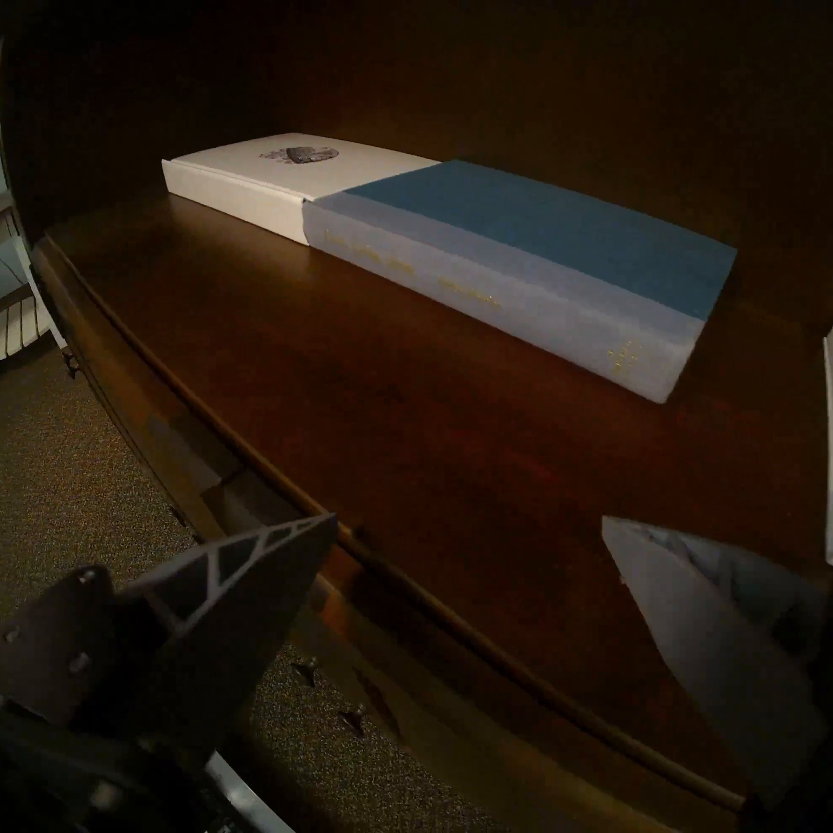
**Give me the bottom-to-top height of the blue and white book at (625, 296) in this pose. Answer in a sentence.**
In this pose, the height of the blue and white book at (625, 296) is 31 mm.

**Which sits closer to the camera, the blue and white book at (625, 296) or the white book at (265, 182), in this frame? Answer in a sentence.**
From the camera's viewpoint, the closer of the blue and white book at (625, 296) and the white book at (265, 182) is the blue and white book.

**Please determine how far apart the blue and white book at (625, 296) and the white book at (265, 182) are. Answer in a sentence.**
The actual distance between the blue and white book at (625, 296) and the white book at (265, 182) is close to 252 mm.

